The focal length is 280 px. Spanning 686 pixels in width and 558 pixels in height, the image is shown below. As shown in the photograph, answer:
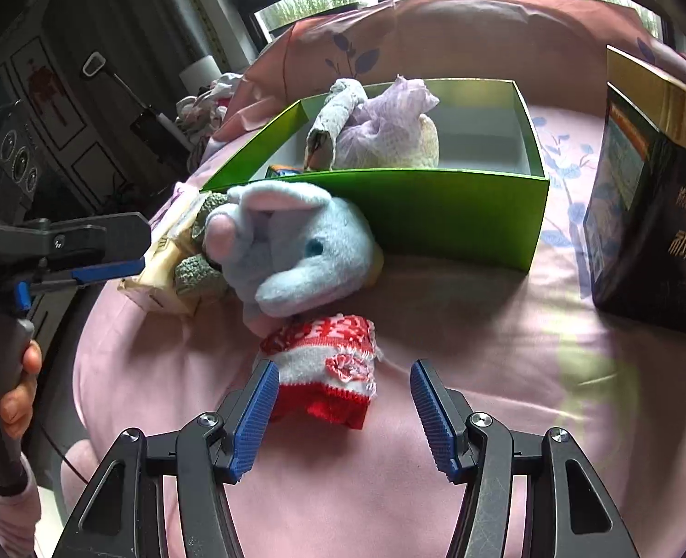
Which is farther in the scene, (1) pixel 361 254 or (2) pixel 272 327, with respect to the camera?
(2) pixel 272 327

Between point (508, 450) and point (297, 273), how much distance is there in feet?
0.380

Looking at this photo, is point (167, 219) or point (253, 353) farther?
point (167, 219)

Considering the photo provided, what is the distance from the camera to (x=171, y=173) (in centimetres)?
181.3

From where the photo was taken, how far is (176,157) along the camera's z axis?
112.2 centimetres

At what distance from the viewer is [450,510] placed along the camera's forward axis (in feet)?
0.301

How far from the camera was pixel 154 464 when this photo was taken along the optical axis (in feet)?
0.184

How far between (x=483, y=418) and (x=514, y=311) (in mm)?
97

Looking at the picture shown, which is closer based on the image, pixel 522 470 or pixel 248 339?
pixel 522 470

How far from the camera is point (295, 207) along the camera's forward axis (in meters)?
0.147

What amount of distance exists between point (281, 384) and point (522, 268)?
0.528ft

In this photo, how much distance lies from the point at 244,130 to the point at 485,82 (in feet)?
1.595

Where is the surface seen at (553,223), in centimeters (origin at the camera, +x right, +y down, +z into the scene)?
(16.4, -4.6, 17.4)

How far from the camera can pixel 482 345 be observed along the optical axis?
0.141 meters

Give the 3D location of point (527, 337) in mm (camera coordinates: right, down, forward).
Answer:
(105, 32, 133)

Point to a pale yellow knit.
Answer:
[428, 140]

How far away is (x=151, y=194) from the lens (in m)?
1.938

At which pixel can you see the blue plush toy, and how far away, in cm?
(293,248), 15.0 cm

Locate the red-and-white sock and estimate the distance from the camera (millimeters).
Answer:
[329,368], 123 millimeters

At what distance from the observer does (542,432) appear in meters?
0.099
